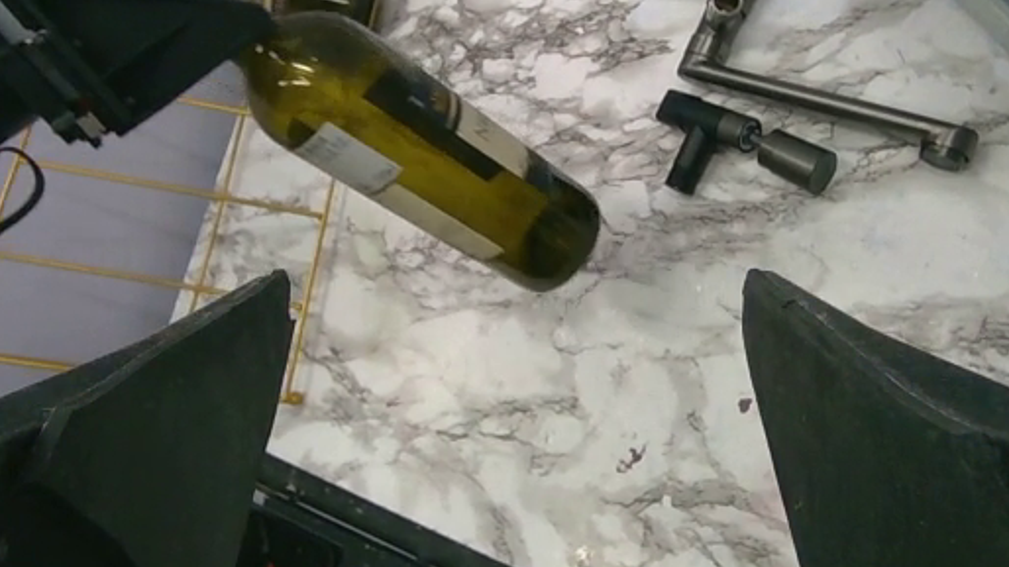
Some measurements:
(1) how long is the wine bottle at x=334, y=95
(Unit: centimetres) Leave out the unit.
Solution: 21
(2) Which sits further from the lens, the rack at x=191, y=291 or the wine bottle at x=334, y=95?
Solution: rack
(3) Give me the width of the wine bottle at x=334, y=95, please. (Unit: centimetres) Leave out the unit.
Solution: 7
